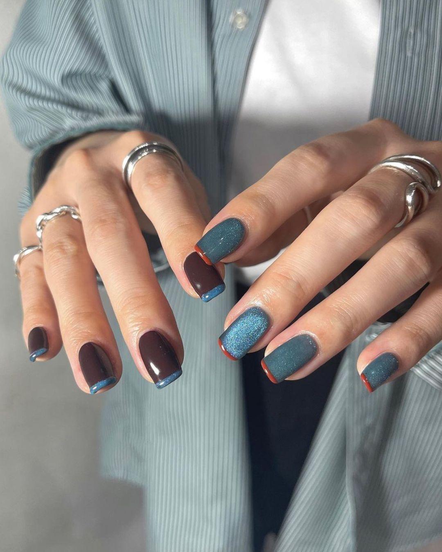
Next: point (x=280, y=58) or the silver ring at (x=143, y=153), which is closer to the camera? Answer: The silver ring at (x=143, y=153)
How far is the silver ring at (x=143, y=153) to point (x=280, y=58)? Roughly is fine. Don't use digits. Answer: Nine centimetres
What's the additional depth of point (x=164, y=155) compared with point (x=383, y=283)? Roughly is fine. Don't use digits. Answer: Three centimetres
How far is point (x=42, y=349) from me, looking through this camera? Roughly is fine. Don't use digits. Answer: Twenty-two centimetres
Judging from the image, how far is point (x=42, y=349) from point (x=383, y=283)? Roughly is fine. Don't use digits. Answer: Twelve centimetres
